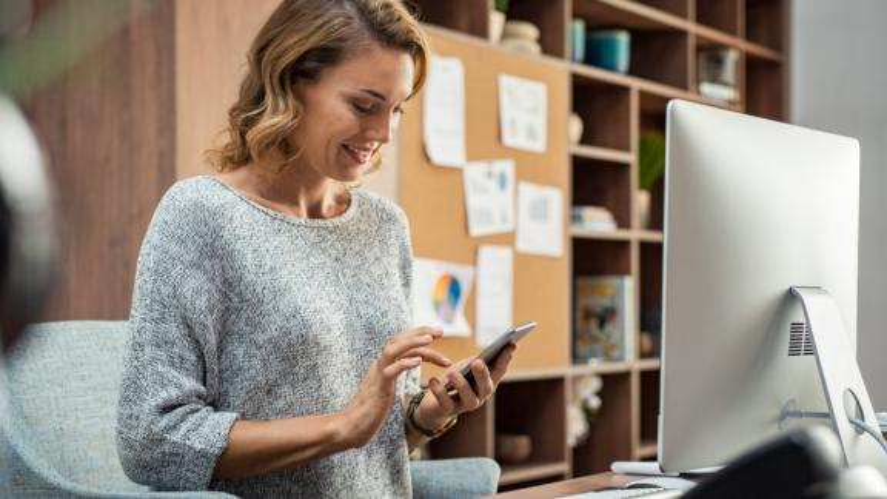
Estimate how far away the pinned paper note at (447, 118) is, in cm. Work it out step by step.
Endpoints: (442, 56), (443, 167)
Physical size ≈ 30.6 cm
Size in the image = sqrt((443 - 442)^2 + (167 - 56)^2) = 111 px
Focal length ≈ 1150 px
Depth = focal length * physical size / size in the image = 1150 * 30.6 / 111 = 317.0 cm
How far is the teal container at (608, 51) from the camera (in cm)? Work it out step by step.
Endpoints: (585, 51), (631, 51)
Physical size ≈ 16.2 cm
Size in the image = 631 - 585 = 46 px
Depth = focal length * physical size / size in the image = 1150 * 16.2 / 46 = 405.0 cm
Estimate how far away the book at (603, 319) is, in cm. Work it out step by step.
Endpoints: (603, 275), (603, 362)
Physical size ≈ 29.9 cm
Size in the image = 362 - 275 = 87 px
Depth = focal length * physical size / size in the image = 1150 * 29.9 / 87 = 395.2 cm
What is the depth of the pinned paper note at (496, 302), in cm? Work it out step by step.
Endpoints: (492, 245), (490, 343)
Physical size ≈ 28.4 cm
Size in the image = sqrt((492 - 490)^2 + (343 - 245)^2) = 98 px
Depth = focal length * physical size / size in the image = 1150 * 28.4 / 98 = 333.3 cm
